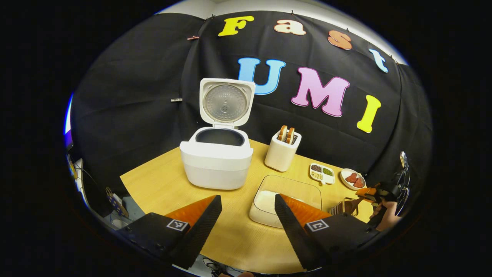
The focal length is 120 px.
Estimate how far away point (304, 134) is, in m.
0.75
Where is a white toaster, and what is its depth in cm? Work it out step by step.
Location: (282, 154)
Endpoints: (269, 144), (295, 154)
Span in pixels = sqrt((295 - 269)^2 + (154 - 144)^2) = 28 px
Actual span ≈ 12.6 cm
Distance = focal length * actual span / span in pixels = 120 * 12.6 / 28 = 54.0 cm
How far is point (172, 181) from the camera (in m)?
0.40
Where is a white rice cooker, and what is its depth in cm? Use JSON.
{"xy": [216, 163], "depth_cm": 32.5}
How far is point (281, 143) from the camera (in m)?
0.51
